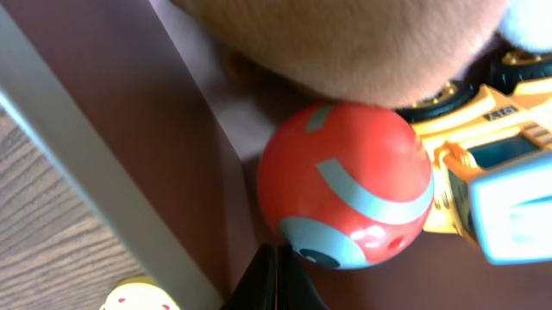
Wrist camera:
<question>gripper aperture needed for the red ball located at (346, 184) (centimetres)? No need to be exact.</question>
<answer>About 5cm</answer>
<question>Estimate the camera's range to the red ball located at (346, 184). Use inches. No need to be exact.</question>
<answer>About 3in</answer>
